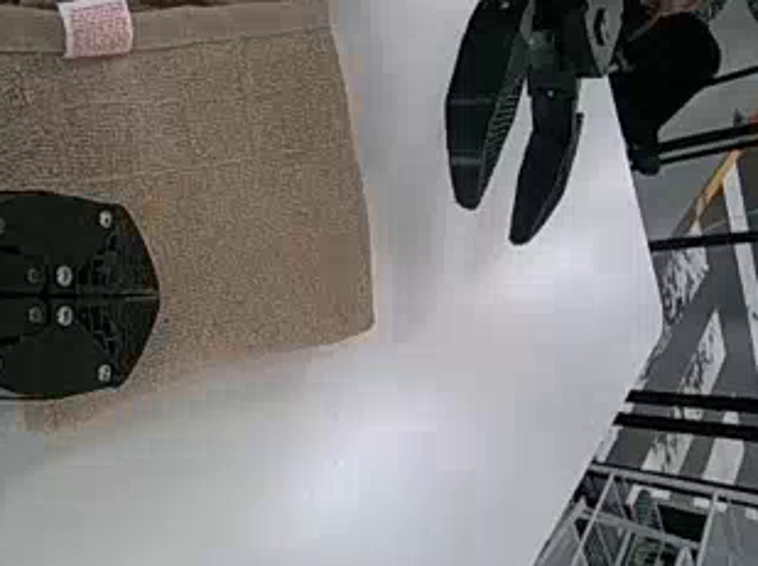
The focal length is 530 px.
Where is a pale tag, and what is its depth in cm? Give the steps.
Pixel: (96, 28)
Edge pixels: (64, 31), (130, 24)
Apparent size = √((130 - 64)² + (31 - 24)²) = 66 px
Real size ≈ 2.8 cm
Depth = focal length × real size / apparent size = 530 × 2.8 / 66 = 22.5 cm
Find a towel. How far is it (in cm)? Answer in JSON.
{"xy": [251, 231], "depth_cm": 27.7}
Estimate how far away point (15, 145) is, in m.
0.215
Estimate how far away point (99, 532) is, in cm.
24.1
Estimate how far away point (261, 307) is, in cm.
28.0
